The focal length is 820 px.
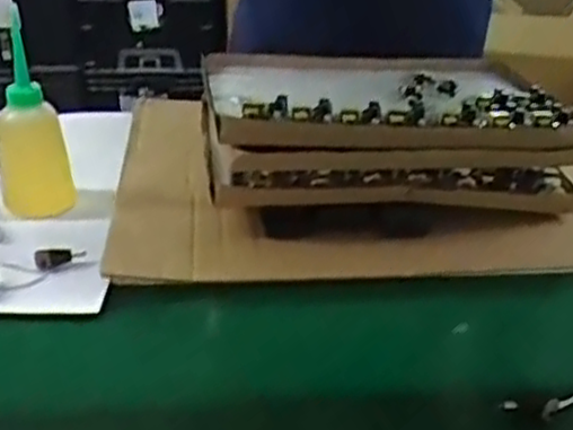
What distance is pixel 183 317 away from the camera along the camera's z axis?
31.16 inches

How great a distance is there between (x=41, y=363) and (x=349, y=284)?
0.32m

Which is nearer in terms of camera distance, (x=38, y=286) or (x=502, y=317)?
(x=38, y=286)

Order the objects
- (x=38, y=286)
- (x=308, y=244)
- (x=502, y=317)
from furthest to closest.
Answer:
(x=502, y=317) → (x=308, y=244) → (x=38, y=286)

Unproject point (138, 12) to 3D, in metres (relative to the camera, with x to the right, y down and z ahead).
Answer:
(-0.492, -0.670, 2.764)

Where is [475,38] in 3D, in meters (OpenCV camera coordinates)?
(0.279, -0.260, 1.207)

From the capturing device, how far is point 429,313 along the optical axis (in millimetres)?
785

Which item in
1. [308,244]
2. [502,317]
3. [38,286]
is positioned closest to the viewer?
[38,286]

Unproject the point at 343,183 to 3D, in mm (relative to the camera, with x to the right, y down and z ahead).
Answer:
(53, -29, 759)

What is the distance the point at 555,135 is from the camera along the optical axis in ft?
2.57

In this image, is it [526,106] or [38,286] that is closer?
[38,286]

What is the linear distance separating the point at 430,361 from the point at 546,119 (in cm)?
26.7

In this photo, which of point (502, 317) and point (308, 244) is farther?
point (502, 317)

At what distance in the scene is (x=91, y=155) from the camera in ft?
3.42

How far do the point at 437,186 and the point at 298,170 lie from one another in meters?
0.13

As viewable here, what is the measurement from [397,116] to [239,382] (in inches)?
11.71

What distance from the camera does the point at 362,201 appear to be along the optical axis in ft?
2.45

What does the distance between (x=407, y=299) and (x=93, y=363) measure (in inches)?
12.51

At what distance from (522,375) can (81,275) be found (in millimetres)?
492

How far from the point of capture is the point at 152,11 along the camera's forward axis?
108.76 inches

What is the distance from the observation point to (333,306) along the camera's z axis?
0.76 meters

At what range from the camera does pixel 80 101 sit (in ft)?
9.35

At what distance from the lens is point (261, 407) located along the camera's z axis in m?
0.81
